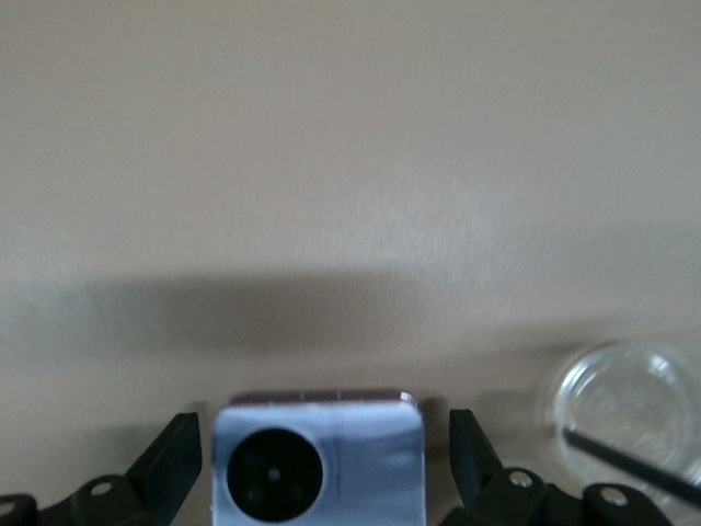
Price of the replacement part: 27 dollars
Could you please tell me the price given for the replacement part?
The replacement part is priced at 27 dollars.
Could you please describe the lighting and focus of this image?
Dim, soft lighting and slightly blurry.
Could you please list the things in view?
A pale blue phone-like device with a round black camera area, a clear round glass or plastic item, a thin dark rod and black gripper fingers are in view on a plain greyish surface.
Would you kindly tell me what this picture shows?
It shows a pale blue phone-like device between two black gripper fingers, with a clear round container to the right, against a plain greyish-beige surface.
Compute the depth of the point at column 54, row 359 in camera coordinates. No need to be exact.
The point at column 54, row 359 sits about 16 centimetres away.
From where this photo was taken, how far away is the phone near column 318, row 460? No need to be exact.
The depth is 14 centimetres.
